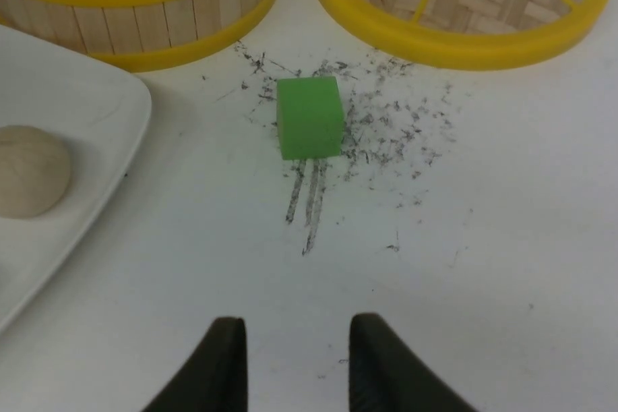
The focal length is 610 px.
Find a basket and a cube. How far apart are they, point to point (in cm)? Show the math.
Basket: at (146, 9), depth ≈ 36.8 cm
Cube: at (311, 116), depth ≈ 33.9 cm
Difference in the image plane ≈ 11.9 cm
Depth difference = 36.8 − 33.9 = 2.9 cm
Straight-line distance = √(difference in the image plane² + depth difference²) = √(11.9² + 2.9²) = 12.2 cm
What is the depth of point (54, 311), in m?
0.308
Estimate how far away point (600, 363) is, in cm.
29.4
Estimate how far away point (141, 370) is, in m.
0.291
